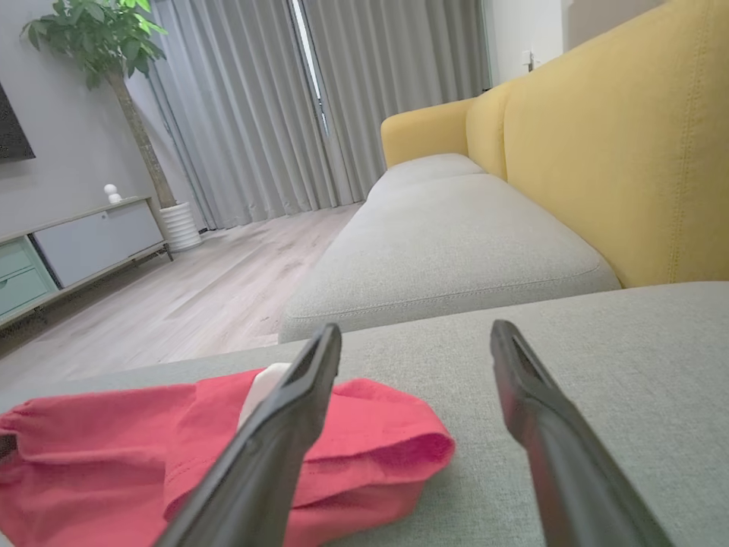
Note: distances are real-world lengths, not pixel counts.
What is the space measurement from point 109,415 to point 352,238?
2.239ft

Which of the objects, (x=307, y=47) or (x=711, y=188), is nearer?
(x=711, y=188)

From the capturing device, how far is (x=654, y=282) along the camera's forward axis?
0.493 meters

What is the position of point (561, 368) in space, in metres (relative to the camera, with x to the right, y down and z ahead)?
(0.153, 0.074, 0.272)

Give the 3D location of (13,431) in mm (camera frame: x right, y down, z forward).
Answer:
(-220, 99, 245)

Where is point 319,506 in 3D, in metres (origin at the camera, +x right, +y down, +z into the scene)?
(-0.022, 0.114, 0.177)

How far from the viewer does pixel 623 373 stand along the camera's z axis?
0.820 feet

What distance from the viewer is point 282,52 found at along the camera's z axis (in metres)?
3.447

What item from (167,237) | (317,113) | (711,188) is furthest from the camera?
(317,113)

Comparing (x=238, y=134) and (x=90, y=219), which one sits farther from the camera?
(x=238, y=134)

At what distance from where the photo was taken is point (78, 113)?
2.930m

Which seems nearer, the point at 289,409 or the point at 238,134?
the point at 289,409

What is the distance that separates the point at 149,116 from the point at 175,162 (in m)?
0.419

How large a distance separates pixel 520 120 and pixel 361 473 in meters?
1.235

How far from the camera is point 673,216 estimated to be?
0.450 m

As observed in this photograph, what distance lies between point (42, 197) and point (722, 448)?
329.0cm

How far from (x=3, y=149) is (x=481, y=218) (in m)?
2.787

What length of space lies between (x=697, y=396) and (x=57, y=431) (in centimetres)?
41.6

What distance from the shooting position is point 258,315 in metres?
1.579

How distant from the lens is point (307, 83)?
350.6 cm

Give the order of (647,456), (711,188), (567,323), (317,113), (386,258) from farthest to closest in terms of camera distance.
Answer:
(317,113) > (386,258) > (711,188) > (567,323) > (647,456)

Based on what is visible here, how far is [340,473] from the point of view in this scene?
0.183 m

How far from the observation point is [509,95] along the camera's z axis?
4.585 feet
